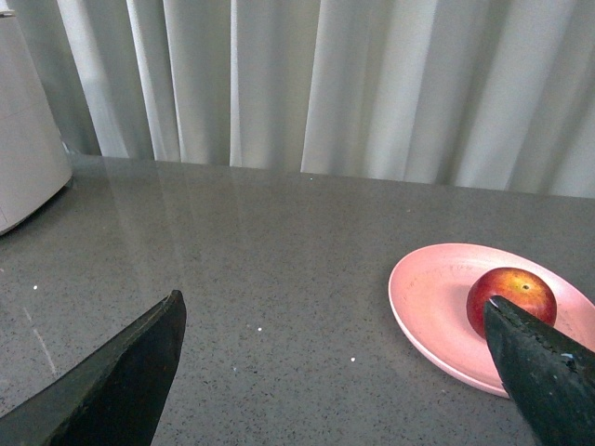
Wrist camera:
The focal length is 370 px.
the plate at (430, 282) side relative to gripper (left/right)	Right
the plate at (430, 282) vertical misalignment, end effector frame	Down by 22.6 cm
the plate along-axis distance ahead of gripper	29.5 cm
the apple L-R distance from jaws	Right by 20.9 cm
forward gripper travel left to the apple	20.9 cm
